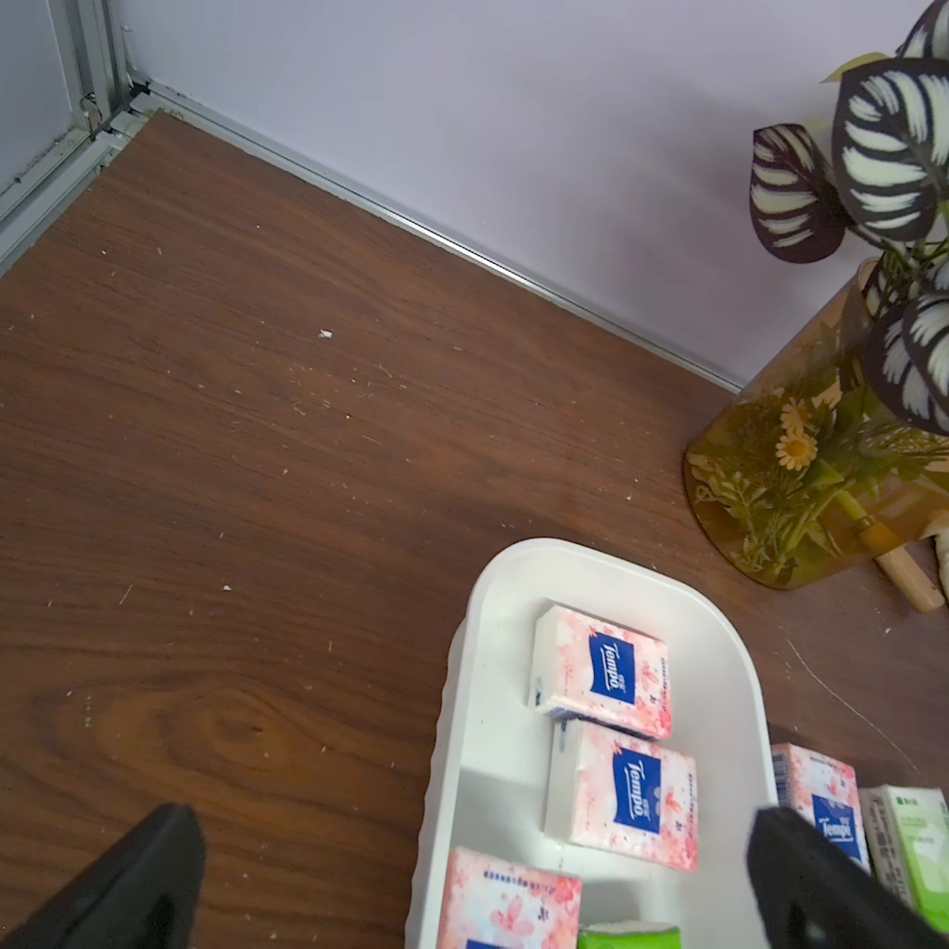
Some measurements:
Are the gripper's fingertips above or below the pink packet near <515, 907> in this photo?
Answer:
The gripper's fingertips appear above the pink packet near <515, 907> in the photo.
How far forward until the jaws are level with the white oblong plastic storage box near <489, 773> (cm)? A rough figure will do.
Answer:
Close to 12 cm.
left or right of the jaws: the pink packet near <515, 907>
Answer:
Right!
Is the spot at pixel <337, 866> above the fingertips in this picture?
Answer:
No.
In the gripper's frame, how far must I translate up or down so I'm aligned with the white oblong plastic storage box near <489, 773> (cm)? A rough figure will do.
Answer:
You'd move 14 cm down.
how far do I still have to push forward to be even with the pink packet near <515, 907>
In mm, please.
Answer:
54 mm ahead.
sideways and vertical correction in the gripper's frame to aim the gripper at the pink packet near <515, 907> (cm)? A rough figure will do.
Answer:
The gripper should go 1 cm right and 12 cm down.
